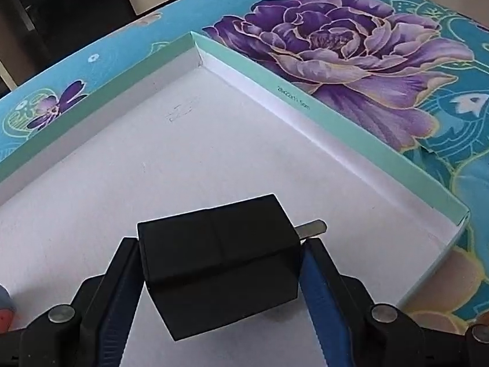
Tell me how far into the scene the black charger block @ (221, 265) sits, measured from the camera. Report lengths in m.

Approx. 0.107 metres.

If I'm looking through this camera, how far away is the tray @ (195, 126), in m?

Approx. 0.234 metres.

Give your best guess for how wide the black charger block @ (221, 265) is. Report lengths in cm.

Approx. 5.0 centimetres.

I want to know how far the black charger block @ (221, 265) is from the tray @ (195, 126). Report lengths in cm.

Approx. 13.8 centimetres.

